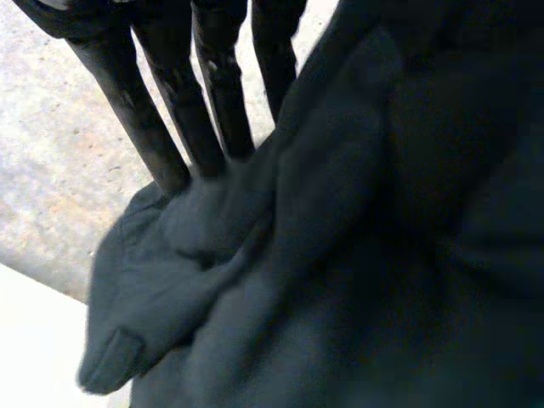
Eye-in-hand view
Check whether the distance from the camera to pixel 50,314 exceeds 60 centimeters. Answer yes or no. No.
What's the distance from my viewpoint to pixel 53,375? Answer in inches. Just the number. 11.5
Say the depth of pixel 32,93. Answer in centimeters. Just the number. 39.1
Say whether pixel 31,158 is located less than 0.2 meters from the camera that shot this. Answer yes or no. No.
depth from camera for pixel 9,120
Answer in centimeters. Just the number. 38.7
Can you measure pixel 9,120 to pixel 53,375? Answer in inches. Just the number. 11.5
